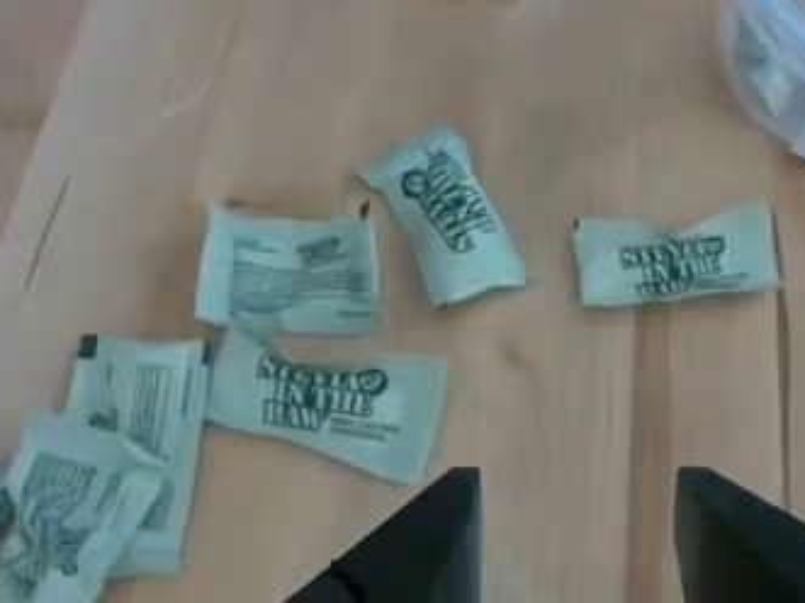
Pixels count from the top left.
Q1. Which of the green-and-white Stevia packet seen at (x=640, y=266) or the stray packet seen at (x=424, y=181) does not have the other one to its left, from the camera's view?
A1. the stray packet

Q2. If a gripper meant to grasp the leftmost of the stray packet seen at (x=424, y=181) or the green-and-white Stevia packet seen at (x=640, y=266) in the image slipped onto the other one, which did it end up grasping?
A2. the green-and-white Stevia packet

